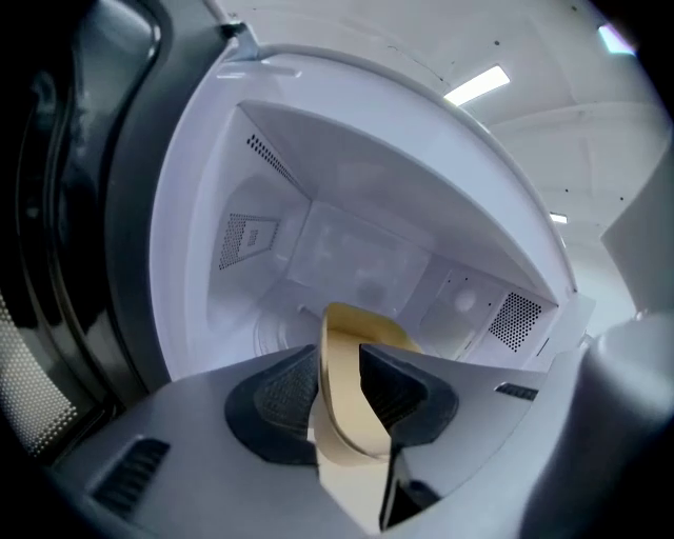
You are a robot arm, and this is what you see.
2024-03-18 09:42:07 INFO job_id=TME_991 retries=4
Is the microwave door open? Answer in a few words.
Yes, it is open.

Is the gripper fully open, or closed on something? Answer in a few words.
Closed on an object

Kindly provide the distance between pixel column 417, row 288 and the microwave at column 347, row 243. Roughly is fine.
Around 18 cm

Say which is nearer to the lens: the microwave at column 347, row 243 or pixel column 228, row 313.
Pixel column 228, row 313

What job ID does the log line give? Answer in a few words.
TME_991

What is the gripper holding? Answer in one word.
Container

